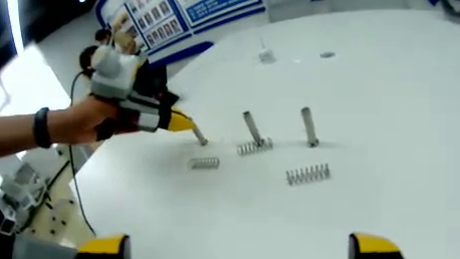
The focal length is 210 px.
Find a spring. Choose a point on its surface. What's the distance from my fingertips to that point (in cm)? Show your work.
Where the fingertips would meet: at (246, 234), depth ≈ 12.5 cm
Spring: at (313, 173), depth ≈ 23.1 cm
Forward = object depth - fingertip depth = 23.1 - 12.5 = 10.6 cm
Right of the fingertips ≈ 8.0 cm
Down from the fingertips ≈ -2.2 cm
Total distance = √(forward² + right² + down²) = √(10.6² + 8.0² + (-2.2)²) = 13.5 cm
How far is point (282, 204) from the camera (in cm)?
22.6
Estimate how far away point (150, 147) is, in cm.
46.4
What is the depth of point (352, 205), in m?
0.189
